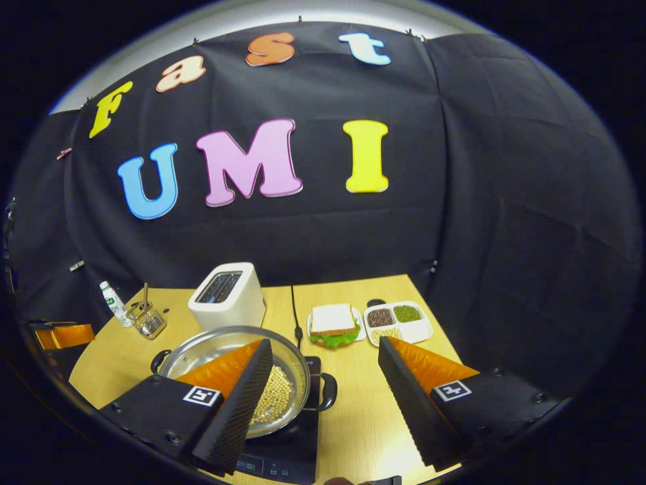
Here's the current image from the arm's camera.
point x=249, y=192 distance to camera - 71.5 cm
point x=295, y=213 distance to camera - 75.9 cm
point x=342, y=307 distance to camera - 52.6 cm
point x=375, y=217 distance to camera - 79.3 cm
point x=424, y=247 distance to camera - 86.7 cm
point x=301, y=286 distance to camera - 72.3 cm
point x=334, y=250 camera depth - 82.7 cm
